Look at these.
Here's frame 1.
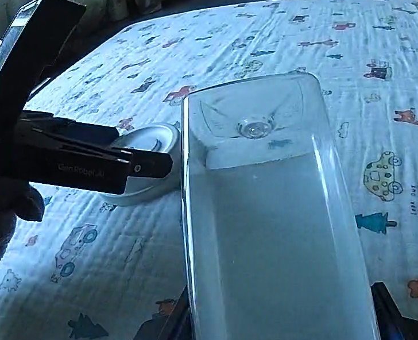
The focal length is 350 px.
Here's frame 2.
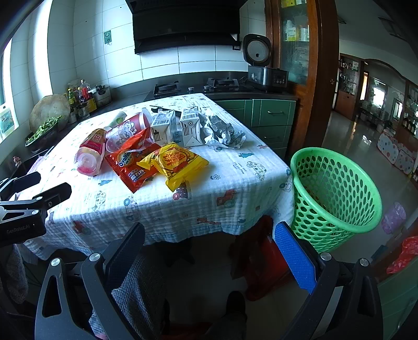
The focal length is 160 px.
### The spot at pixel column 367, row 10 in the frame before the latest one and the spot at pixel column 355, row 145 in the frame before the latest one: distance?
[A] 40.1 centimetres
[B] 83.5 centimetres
A

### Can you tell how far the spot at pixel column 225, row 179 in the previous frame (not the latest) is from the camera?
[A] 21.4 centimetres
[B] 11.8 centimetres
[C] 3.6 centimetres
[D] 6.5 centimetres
B

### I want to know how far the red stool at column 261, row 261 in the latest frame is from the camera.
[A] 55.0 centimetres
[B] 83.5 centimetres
A

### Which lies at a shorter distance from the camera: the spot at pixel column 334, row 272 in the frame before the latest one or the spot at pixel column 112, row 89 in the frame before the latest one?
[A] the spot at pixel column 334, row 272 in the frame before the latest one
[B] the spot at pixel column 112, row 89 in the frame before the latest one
A

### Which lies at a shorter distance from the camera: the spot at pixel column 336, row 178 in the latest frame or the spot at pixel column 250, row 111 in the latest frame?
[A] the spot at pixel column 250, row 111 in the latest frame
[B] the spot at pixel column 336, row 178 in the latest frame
B

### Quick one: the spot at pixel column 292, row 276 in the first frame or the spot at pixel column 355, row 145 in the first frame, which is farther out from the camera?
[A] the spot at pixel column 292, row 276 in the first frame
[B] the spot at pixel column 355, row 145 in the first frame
B

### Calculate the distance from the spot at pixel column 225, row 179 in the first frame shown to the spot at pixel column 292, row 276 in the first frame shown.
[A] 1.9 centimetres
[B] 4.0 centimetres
B

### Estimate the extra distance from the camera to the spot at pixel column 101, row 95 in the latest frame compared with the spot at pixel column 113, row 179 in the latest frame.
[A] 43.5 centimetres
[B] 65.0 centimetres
B

